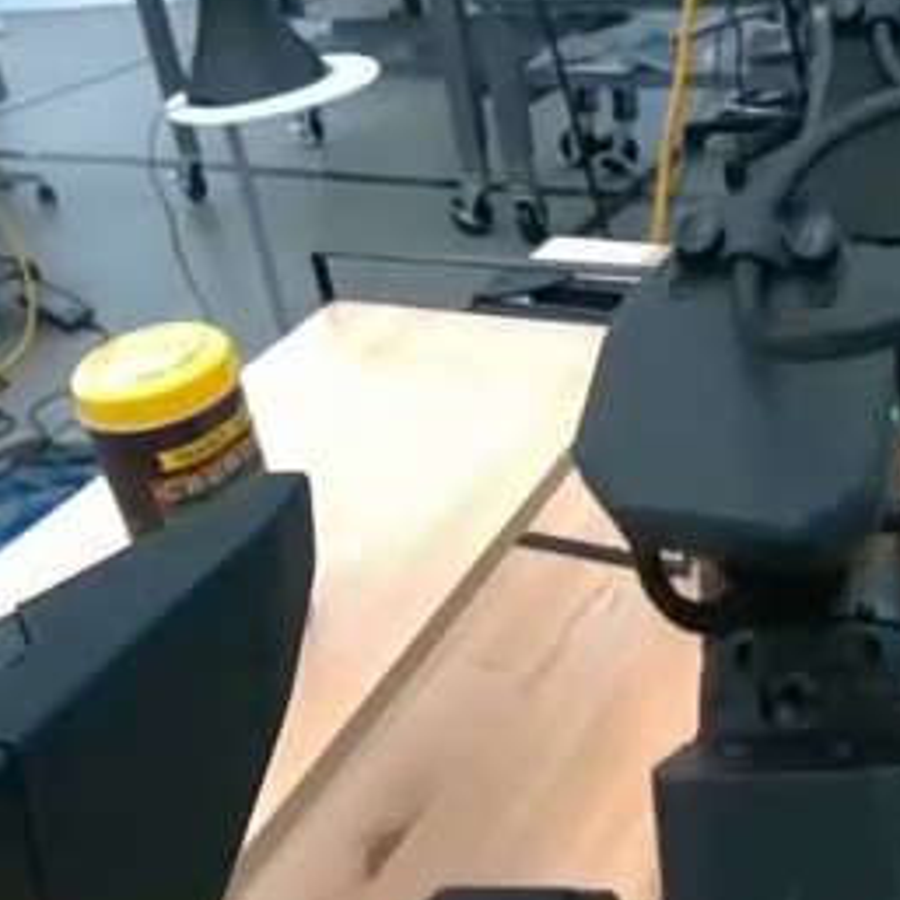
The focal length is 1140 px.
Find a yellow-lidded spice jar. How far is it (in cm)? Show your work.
Pixel: (159, 397)
Opposite edges: (97, 450), (240, 386)
Span in the image = sqrt((240 - 97)**2 + (450 - 386)**2) = 157 px
Physical span ~ 4.6 cm
Distance from the camera = focal length * physical span / span in the image = 1140 * 4.6 / 157 = 33.4 cm
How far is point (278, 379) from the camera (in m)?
0.562
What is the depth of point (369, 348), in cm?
58.0
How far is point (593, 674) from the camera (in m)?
0.559
